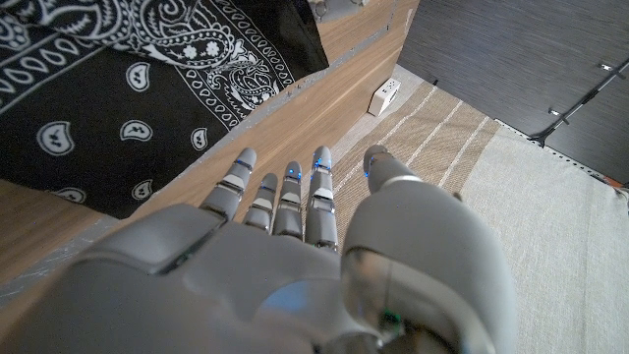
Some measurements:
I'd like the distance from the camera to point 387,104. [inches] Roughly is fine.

33in

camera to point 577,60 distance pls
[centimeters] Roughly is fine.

139cm

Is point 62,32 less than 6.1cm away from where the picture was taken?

No

